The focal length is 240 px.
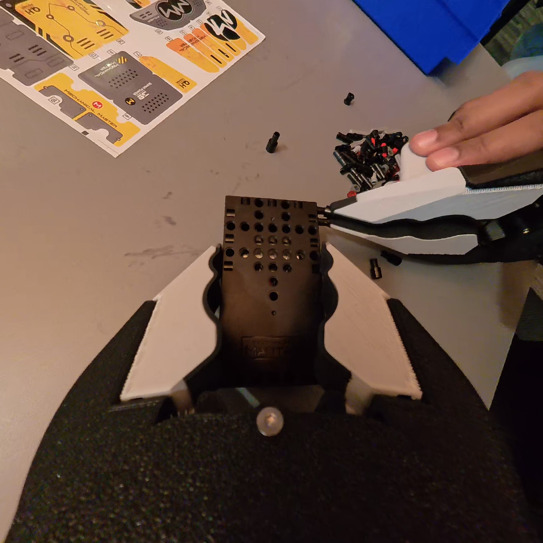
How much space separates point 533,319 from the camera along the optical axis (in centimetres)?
34.7

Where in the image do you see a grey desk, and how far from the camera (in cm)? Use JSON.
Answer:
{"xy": [80, 231], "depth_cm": 13.2}

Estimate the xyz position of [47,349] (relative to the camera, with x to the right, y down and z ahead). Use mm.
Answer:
(-107, 37, 114)

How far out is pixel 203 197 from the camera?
16.2 cm

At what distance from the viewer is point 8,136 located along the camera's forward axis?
0.436ft

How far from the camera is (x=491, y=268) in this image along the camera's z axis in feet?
0.790

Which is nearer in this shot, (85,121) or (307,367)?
(307,367)

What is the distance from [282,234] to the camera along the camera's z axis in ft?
0.455

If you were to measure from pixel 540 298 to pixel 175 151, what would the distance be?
0.525 metres

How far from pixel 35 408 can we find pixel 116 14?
0.868 feet

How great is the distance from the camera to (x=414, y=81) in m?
0.293

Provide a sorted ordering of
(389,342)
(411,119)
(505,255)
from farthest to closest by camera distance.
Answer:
(411,119) → (505,255) → (389,342)

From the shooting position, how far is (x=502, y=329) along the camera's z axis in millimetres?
221

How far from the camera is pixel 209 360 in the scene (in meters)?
0.069

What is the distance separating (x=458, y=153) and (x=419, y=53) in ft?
0.899

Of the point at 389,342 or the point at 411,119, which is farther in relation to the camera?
the point at 411,119

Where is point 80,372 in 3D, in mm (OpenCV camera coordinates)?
(-93, 49, 116)

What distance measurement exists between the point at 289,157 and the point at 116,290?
0.159 meters
